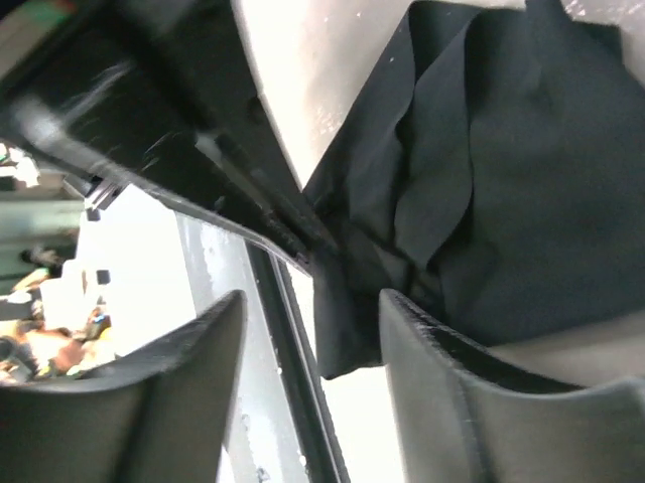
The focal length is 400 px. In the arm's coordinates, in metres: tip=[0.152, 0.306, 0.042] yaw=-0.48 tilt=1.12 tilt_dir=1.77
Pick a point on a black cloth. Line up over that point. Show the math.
Black cloth: at (476, 186)
Where the gripper would land: (330, 295)
Error right in the image ≈ 0.051 m
Error up in the image ≈ 0.041 m
Image right, in the arm's axes = (cos(yaw), sin(yaw)) = (cos(-0.48), sin(-0.48)) = (0.887, -0.462)
Image up, in the arm's axes = (-sin(yaw), cos(yaw)) = (0.462, 0.887)
Move = error right × image right + error up × image up = 0.051 × (0.887, -0.462) + 0.041 × (0.462, 0.887) = (0.064, 0.013) m
Goal = tip + move = (0.152, 0.306) + (0.064, 0.013) = (0.216, 0.319) m
Length of the move = √(0.064² + 0.013²) = 0.065 m
Lined up to begin with (within 0.02 m)? 0.065 ≥ 0.02, so no
